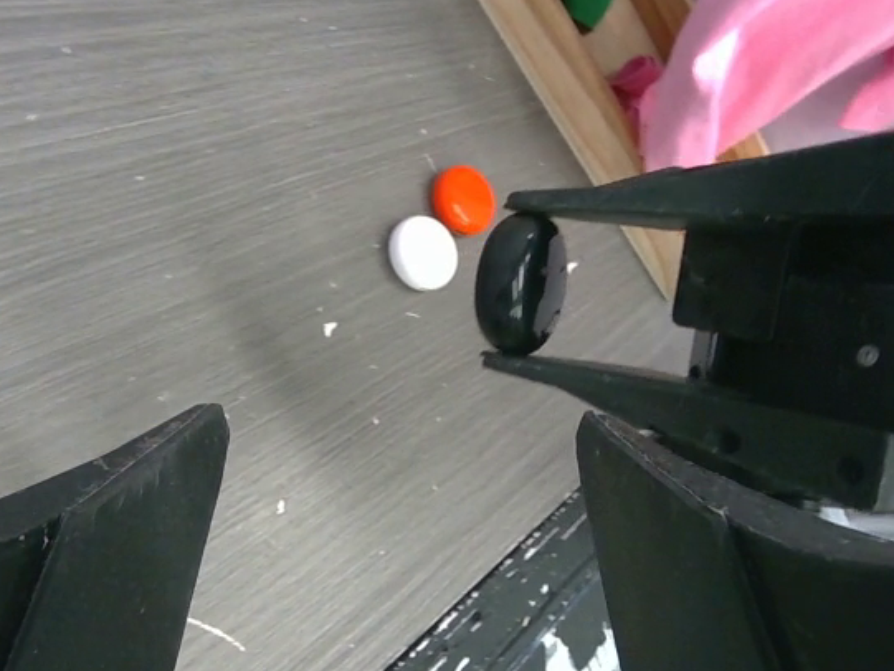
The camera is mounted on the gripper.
- After going 0.41 m forward, am I still short of the white round case seen at (423, 252)? Write 1 for yes and 0 for no.
- 0
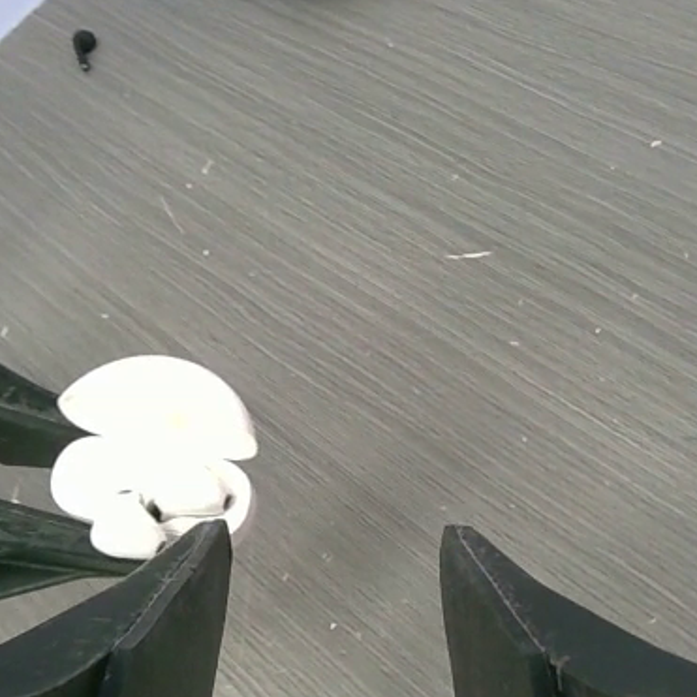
- After going 0.05 m forward, am I still short of the case seen at (153, 459)? Write 1 for yes and 0 for no.
- 0
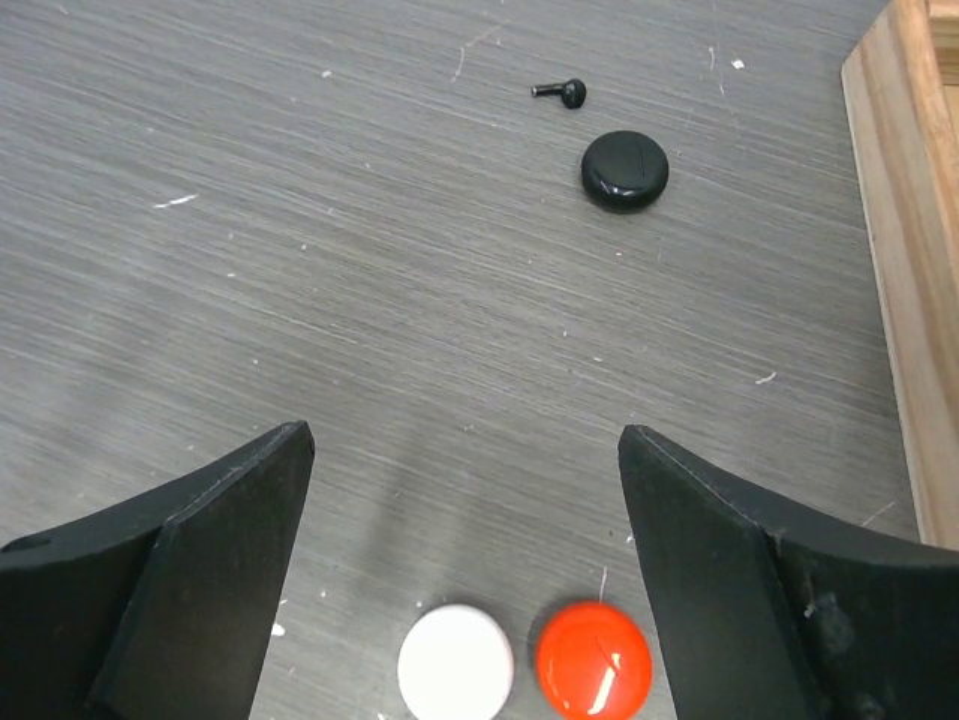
- After going 0.32 m forward, am I still short of the round black case seen at (625, 168)? Write 1 for yes and 0 for no.
- 0
